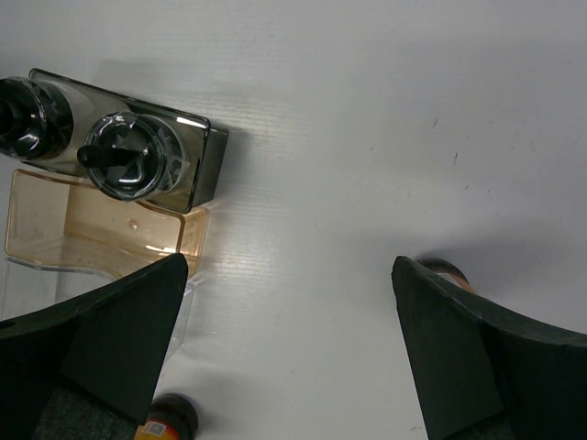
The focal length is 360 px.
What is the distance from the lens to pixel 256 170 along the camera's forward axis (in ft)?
1.149

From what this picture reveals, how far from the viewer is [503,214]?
1.080ft

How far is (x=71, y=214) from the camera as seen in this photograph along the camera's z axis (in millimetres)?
379

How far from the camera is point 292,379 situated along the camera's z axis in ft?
1.247

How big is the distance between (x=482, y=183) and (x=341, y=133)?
0.450 feet

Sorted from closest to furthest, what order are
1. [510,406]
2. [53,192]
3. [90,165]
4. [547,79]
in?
[510,406] < [90,165] < [547,79] < [53,192]

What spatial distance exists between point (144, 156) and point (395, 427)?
0.357 metres

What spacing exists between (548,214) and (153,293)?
343mm

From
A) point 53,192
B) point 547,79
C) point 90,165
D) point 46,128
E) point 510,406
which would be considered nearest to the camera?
point 510,406

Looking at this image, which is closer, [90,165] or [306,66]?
[90,165]

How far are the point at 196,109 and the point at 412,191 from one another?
0.220m

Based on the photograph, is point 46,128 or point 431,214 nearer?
point 46,128

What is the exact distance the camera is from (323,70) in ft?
1.077

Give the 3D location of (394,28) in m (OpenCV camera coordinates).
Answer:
(0.083, -0.167, 0.316)

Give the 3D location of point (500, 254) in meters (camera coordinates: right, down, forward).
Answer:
(0.187, 0.034, 0.335)

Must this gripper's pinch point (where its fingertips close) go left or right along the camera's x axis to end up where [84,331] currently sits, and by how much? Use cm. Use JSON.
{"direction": "left", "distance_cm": 4.5}

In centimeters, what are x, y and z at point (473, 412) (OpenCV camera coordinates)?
(3.7, 4.2, 7.7)

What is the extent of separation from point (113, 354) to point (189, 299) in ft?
0.968

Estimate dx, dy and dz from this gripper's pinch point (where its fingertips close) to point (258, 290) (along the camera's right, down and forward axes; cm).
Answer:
(-3.9, 5.5, 22.0)

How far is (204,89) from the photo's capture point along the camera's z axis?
34.4cm

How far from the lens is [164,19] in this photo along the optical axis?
33.8 cm

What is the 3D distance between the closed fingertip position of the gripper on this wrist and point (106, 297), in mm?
71

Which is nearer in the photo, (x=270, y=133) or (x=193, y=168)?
(x=193, y=168)

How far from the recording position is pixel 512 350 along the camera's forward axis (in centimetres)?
6.2

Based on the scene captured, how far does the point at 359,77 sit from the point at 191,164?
0.554ft

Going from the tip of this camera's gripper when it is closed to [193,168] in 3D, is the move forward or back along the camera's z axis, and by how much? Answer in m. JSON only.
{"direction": "forward", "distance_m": 0.134}

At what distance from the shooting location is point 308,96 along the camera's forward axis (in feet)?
1.094
